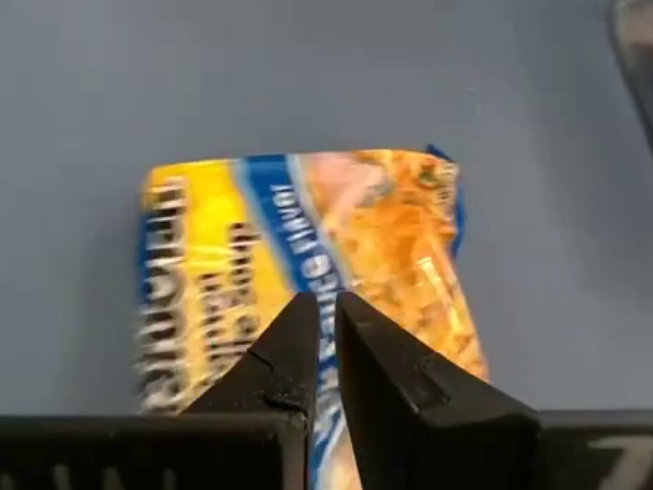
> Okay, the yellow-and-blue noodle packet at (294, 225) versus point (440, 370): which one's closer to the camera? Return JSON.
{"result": "point (440, 370)"}
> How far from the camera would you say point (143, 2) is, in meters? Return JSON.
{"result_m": 0.191}
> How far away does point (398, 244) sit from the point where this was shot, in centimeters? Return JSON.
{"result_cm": 14.4}
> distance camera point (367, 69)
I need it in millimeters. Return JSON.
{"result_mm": 198}
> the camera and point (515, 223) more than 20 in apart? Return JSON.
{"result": false}
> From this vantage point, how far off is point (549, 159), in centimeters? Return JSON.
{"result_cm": 20.0}
